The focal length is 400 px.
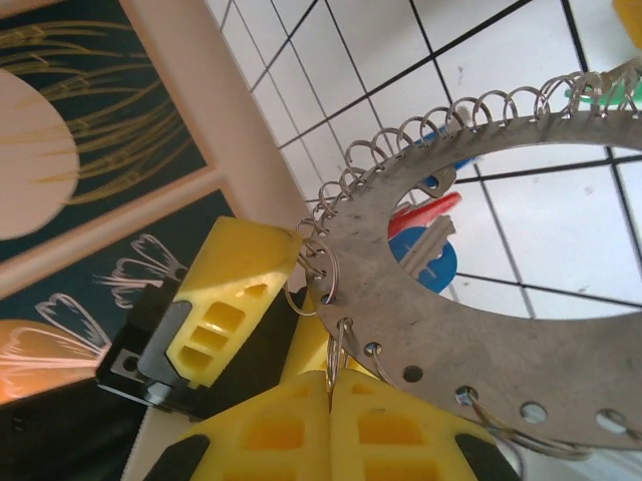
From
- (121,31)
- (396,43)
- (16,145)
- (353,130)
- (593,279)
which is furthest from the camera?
(121,31)

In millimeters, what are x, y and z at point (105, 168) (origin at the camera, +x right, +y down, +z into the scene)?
(-343, -121, 628)

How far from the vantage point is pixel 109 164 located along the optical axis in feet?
2.064

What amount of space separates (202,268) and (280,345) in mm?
72

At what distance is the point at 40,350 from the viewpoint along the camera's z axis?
23.91 inches

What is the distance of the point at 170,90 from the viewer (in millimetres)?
651

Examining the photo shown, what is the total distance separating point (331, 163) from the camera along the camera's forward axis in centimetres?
52.7

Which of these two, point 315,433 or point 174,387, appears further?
point 174,387

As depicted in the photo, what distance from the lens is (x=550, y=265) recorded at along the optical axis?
29.7cm

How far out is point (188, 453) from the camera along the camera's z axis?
58 mm

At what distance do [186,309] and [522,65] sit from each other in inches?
9.32

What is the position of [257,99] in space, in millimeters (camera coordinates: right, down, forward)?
(-102, -233, 634)

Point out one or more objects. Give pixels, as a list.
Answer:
- keyring (562, 371)

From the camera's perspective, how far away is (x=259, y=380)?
0.170 metres

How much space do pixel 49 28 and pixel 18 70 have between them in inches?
3.09

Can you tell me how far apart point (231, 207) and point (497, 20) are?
0.539 metres

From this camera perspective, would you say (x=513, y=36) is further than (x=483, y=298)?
No

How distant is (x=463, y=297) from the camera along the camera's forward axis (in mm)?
421
